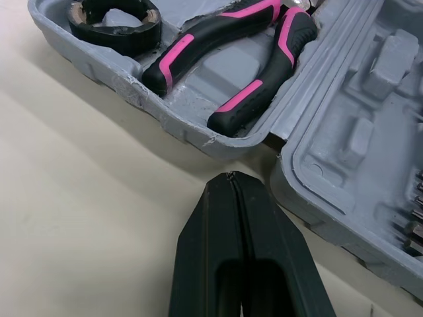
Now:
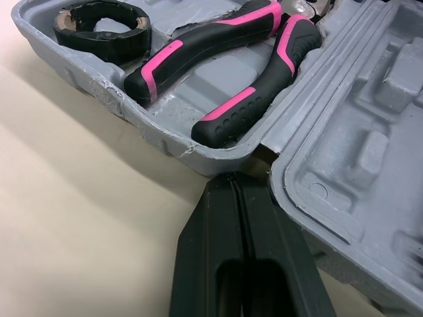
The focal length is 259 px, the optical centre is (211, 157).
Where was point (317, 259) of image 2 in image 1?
[316, 227]
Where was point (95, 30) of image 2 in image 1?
[105, 21]
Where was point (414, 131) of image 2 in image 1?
[394, 117]
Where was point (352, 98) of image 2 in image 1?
[343, 86]
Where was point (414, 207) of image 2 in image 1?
[392, 182]
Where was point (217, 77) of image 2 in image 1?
[225, 69]
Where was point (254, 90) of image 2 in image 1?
[261, 82]
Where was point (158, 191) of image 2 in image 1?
[179, 174]
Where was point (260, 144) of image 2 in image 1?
[269, 132]
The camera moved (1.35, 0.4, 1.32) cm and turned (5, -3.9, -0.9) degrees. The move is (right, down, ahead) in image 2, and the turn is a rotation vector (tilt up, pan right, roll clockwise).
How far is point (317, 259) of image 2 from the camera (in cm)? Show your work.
Same point in image 1: (316, 227)
Lens distortion: small
Corrected for the turn = (316, 227) rotated by (-5, 3.9, 0.9) degrees = (339, 256)
Parallax in x = 339 - 317 = 22 px
Pixels from centre = 339 - 211 = 128 px
Depth = (focal length * move right - pixels from centre * move ahead) / parallax = (259 * 1.35 - 128 * 1.32) / 22 = (349.65 - 168.96) / 22 = 180.69 / 22 = 8.2 cm
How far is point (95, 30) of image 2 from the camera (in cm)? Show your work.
Same point in image 1: (105, 21)
Lens distortion: small
Corrected for the turn = (105, 21) rotated by (-5, 3.9, 0.9) degrees = (131, 50)
Parallax in x = 131 - 95 = 36 px
Pixels from centre = 131 - 211 = -80 px
Depth = (focal length * move right - pixels from centre * move ahead) / parallax = (259 * 1.35 - (-80) * 1.32) / 36 = (349.65 - (-105.6)) / 36 = 455.25 / 36 = 12.6 cm
